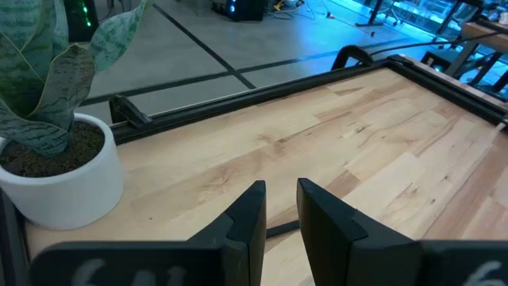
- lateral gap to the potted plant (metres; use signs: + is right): -0.179
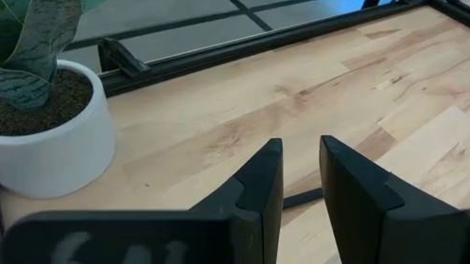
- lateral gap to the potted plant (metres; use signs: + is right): -0.172
